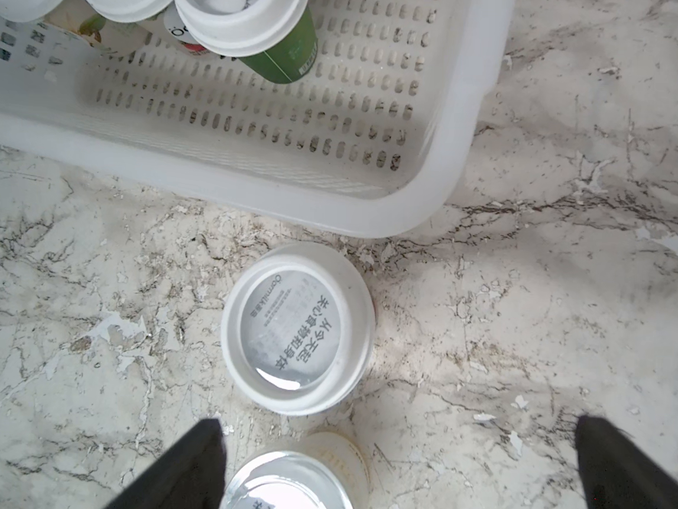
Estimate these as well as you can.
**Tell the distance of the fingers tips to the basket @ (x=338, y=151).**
~0.200 meters

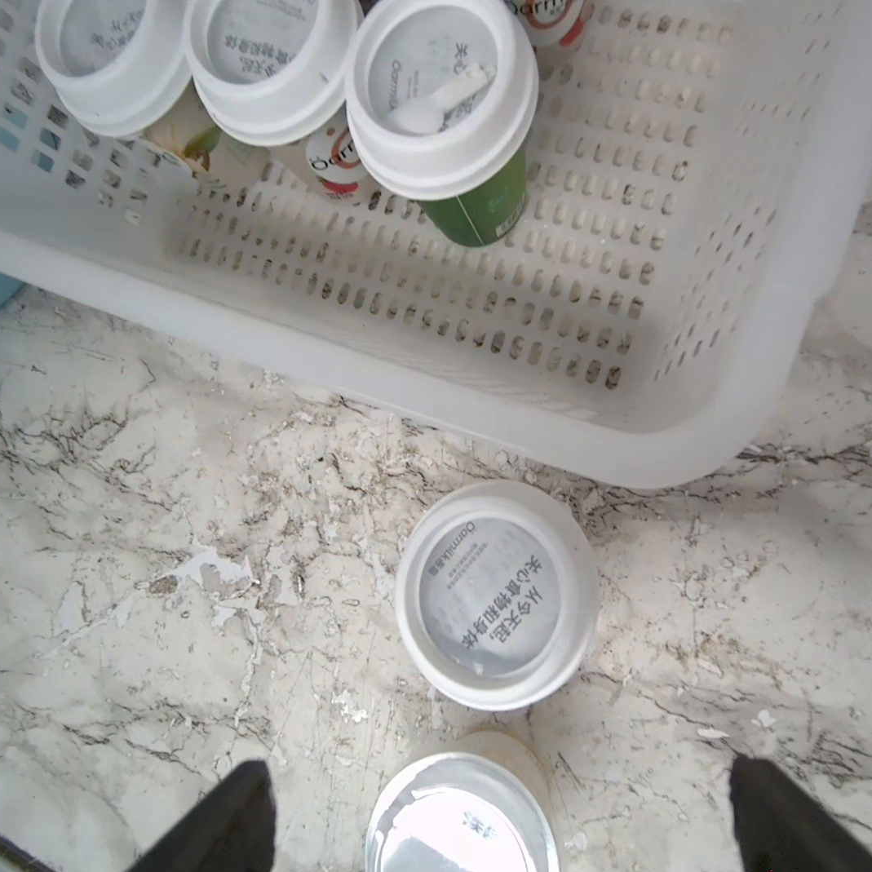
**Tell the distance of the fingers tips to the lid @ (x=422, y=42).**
~0.217 meters

